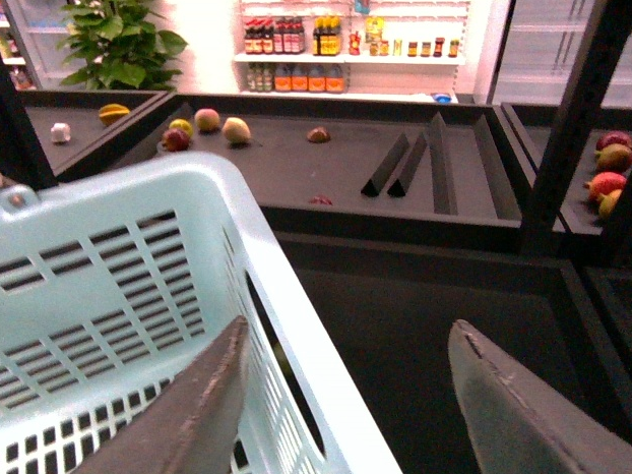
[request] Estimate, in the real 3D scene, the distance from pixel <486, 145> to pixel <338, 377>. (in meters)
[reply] 1.182 m
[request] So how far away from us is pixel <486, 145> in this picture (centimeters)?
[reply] 120.1 cm
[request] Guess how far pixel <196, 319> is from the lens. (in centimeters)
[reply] 36.6 cm
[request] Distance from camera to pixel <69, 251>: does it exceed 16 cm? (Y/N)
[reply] Y
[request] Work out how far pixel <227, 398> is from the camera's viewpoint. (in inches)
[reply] 3.2 in
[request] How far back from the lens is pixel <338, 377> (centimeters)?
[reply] 18.2 cm
